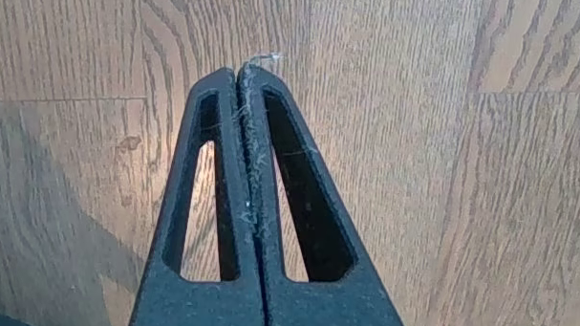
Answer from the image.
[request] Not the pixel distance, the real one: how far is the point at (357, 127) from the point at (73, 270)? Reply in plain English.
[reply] The Euclidean distance from the point at (357, 127) to the point at (73, 270) measures 27.8 cm.
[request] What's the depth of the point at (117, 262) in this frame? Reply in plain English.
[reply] In camera coordinates, the point at (117, 262) has a depth of 53.7 cm.
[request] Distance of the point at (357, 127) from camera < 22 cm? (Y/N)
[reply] N
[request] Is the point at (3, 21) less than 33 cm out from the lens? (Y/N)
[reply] N
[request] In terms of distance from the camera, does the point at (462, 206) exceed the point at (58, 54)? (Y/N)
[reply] Y
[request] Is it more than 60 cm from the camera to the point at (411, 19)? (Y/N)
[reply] N
